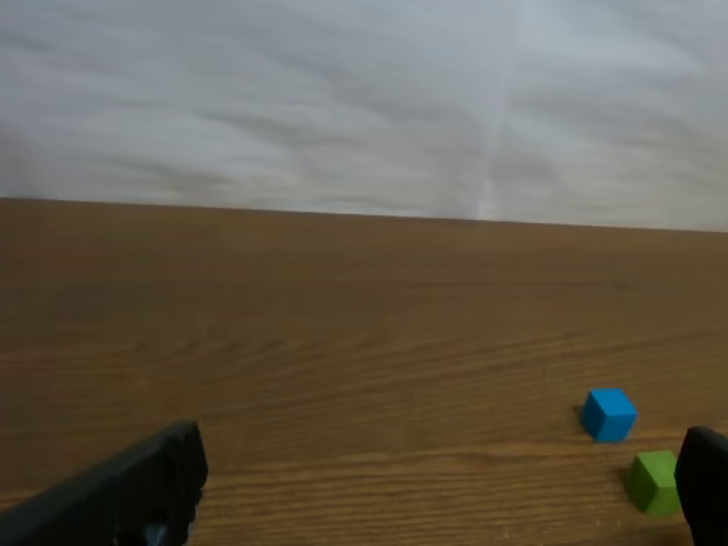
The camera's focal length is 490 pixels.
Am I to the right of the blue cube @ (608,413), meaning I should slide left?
no
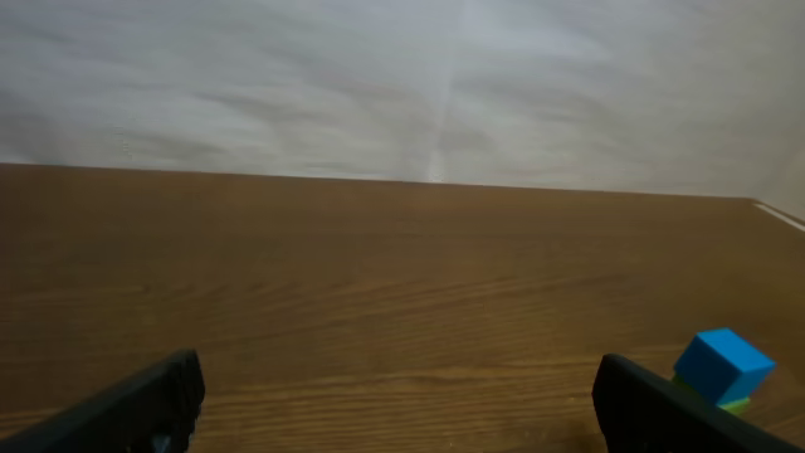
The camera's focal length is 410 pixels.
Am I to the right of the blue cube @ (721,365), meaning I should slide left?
no
